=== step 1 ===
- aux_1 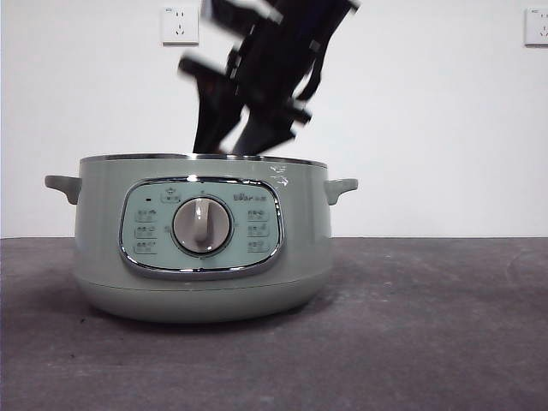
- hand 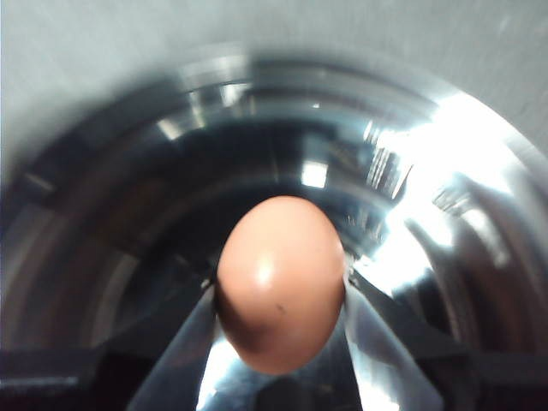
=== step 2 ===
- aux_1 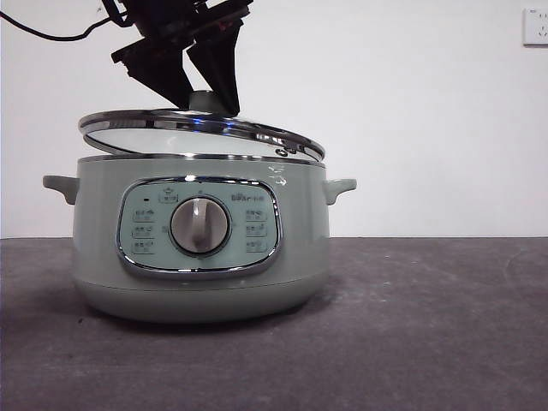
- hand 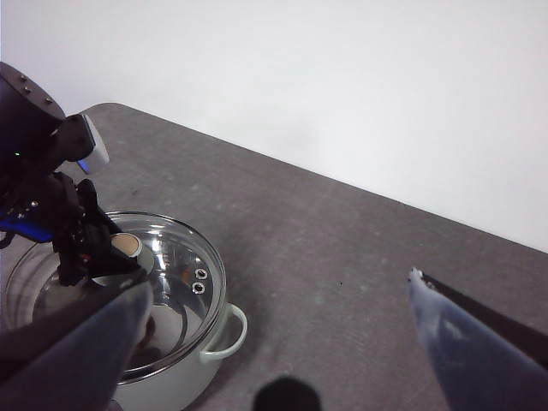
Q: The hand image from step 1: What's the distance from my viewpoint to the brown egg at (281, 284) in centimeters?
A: 10.5
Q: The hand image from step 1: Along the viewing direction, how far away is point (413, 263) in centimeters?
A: 19.2
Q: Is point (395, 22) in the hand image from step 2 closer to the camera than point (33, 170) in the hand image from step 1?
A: no
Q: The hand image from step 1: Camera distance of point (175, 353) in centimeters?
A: 8.7
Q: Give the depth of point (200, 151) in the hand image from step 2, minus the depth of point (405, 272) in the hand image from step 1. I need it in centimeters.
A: 74.3
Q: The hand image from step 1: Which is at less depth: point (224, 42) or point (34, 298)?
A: point (34, 298)
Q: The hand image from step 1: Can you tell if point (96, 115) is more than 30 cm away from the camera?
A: no
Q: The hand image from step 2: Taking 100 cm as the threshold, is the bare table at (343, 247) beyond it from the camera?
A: no
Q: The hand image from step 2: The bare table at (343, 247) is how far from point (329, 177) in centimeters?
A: 22.3
